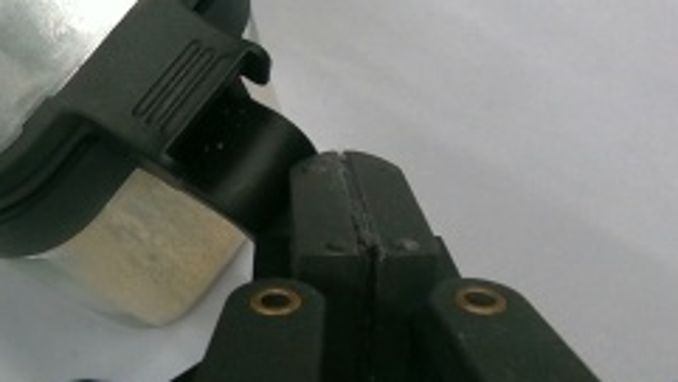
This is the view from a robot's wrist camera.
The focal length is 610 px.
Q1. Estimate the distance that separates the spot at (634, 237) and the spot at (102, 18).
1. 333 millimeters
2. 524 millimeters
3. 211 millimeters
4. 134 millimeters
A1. 4

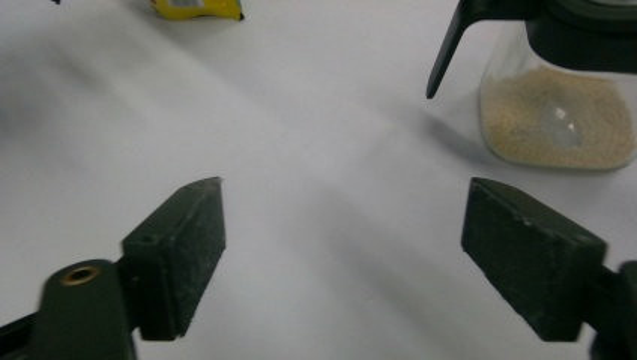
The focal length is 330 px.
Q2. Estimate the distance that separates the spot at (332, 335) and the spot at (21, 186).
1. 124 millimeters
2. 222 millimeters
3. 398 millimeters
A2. 2

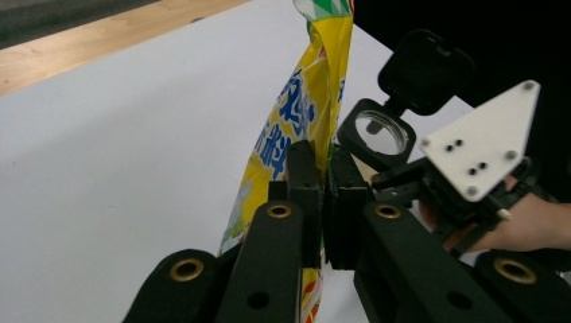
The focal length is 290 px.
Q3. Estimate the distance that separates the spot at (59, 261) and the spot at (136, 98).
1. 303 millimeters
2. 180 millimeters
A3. 2

